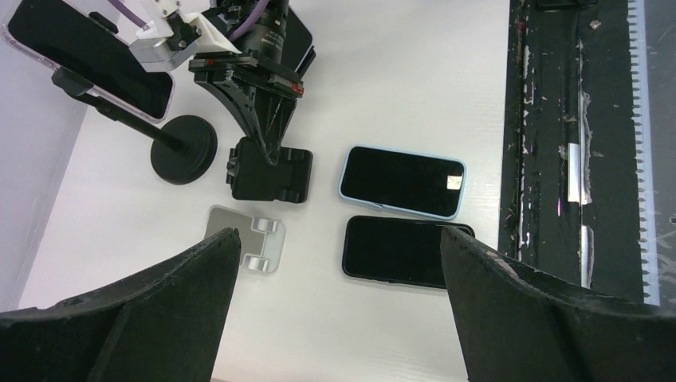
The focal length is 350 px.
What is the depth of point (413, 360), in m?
0.380
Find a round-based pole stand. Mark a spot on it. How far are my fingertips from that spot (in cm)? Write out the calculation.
Where the fingertips would meet: at (339, 235), depth ≈ 14.9 cm
Round-based pole stand: at (182, 162), depth ≈ 51.7 cm
Forward = object depth - fingertip depth = 51.7 - 14.9 = 36.8 cm
Right of the fingertips ≈ -24.1 cm
Down from the fingertips ≈ -6.3 cm
Straight-line distance = sqrt(forward^2 + right^2 + down^2) = sqrt(36.8^2 + (-24.1)^2 + (-6.3)^2) = 44.4 cm
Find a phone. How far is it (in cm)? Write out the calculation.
Position in the image: (391, 250)
Edge pixels: (404, 283), (411, 220)
Apparent size = sqrt((411 - 404)^2 + (283 - 220)^2) = 63 px
Actual size ≈ 7.4 cm
Depth = focal length * actual size / apparent size = 350 * 7.4 / 63 = 41.1 cm
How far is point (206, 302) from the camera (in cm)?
11.1
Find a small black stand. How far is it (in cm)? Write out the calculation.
Position in the image: (264, 182)
Edge pixels: (227, 166), (309, 176)
Apparent size = sqrt((309 - 227)^2 + (176 - 166)^2) = 83 px
Actual size ≈ 10.2 cm
Depth = focal length * actual size / apparent size = 350 * 10.2 / 83 = 43.0 cm
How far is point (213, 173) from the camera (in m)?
0.514
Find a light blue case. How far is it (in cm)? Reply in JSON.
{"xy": [346, 198], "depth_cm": 44.0}
